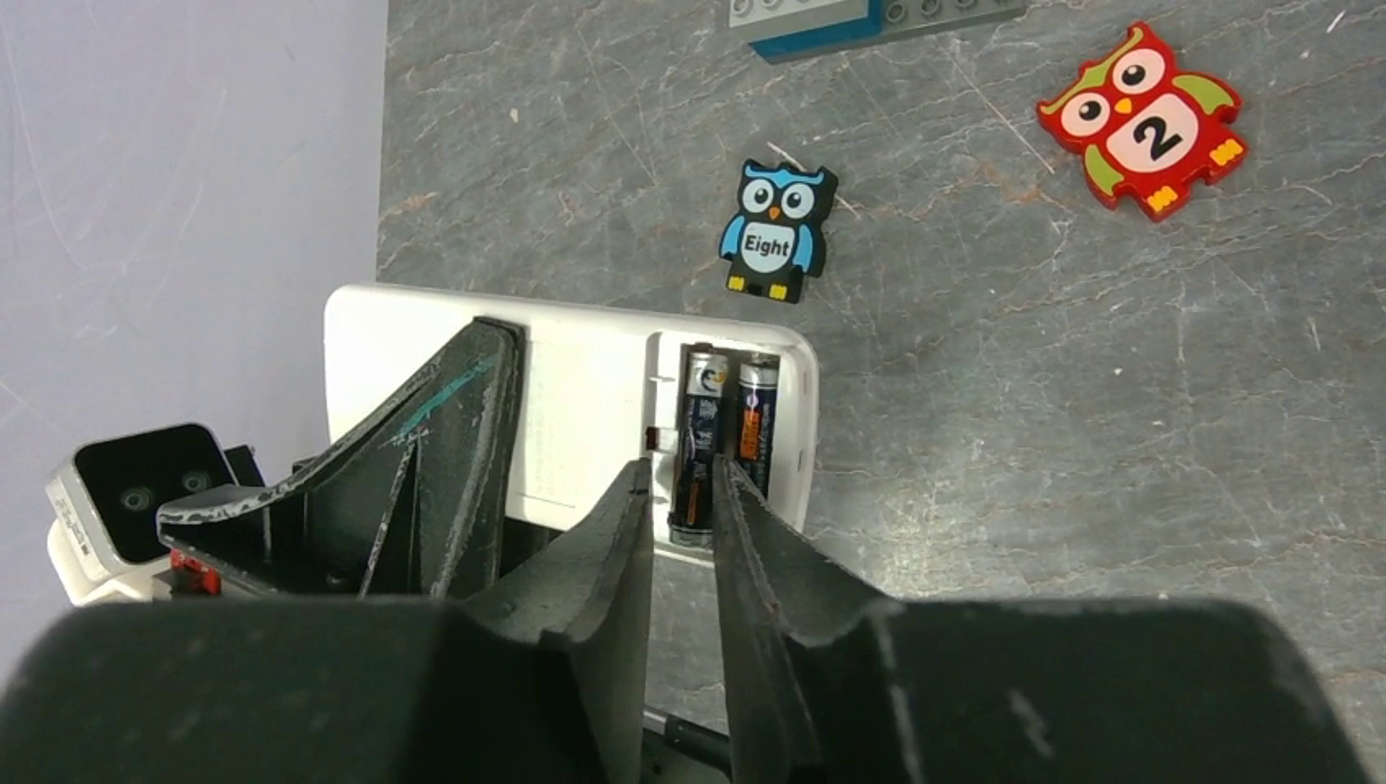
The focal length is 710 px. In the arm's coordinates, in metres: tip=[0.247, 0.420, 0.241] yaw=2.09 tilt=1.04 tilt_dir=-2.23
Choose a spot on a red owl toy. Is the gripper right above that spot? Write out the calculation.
Red owl toy: pixel (1143, 115)
Where the gripper would land: (693, 473)
Offset right in the image ≈ 0.086 m
Offset up in the image ≈ 0.133 m
Image right, in the arm's axes = (cos(yaw), sin(yaw)) = (cos(2.09), sin(2.09)) = (-0.496, 0.868)
Image up, in the arm's axes = (-sin(yaw), cos(yaw)) = (-0.868, -0.496)
Move = offset right × image right + offset up × image up = 0.086 × (-0.496, 0.868) + 0.133 × (-0.868, -0.496) = (-0.158, 0.009) m
Goal = tip + move = (0.247, 0.420) + (-0.158, 0.009) = (0.089, 0.429) m
Length of the move = √((-0.158)² + 0.009²) = 0.158 m
Lined up (within 0.02 m)? 0.158 ≥ 0.02, so no
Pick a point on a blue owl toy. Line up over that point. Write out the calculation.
Blue owl toy: pixel (772, 237)
Where the gripper would land: (693, 473)
Offset right in the image ≈ -0.077 m, after correcting for the viewing angle (in raw pixels, the point is right of the landing spot)
Offset up in the image ≈ 0.106 m
Image right, in the arm's axes = (cos(yaw), sin(yaw)) = (cos(2.09), sin(2.09)) = (-0.496, 0.868)
Image up, in the arm's axes = (-sin(yaw), cos(yaw)) = (-0.868, -0.496)
Move = offset right × image right + offset up × image up = -0.077 × (-0.496, 0.868) + 0.106 × (-0.868, -0.496) = (-0.054, -0.119) m
Goal = tip + move = (0.247, 0.420) + (-0.054, -0.119) = (0.193, 0.301) m
Length of the move = √((-0.054)² + (-0.119)²) = 0.131 m
Lined up to begin with (within 0.02 m)? 0.131 ≥ 0.02, so no
